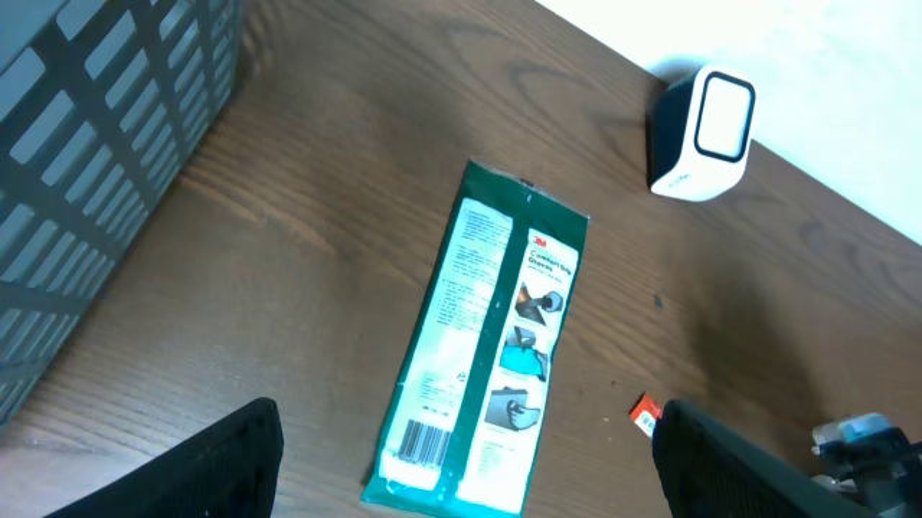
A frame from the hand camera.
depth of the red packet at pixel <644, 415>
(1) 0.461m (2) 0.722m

1

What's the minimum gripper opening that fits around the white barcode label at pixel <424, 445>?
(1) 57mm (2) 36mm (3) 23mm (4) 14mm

2

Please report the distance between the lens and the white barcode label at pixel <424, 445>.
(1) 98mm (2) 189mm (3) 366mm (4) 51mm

3

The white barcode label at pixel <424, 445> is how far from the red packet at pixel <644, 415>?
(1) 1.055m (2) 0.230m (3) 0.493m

2

